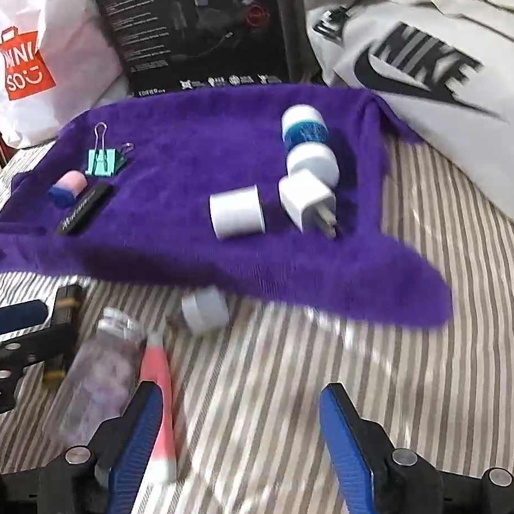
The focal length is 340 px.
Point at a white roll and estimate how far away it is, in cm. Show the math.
Location: (235, 213)
Opposite edges: (211, 218), (261, 208)
Apparent span = sqrt((261 - 211)^2 + (218 - 208)^2) = 51 px
Real span: about 3.2 cm
Distance = focal length * real span / apparent span = 340 * 3.2 / 51 = 21.3 cm
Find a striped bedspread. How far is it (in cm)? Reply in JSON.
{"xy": [486, 401], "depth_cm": 14.4}
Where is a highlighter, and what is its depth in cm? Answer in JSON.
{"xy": [161, 469], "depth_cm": 15.2}
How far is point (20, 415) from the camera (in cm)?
19.6
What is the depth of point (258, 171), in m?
0.258
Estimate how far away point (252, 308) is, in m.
0.202
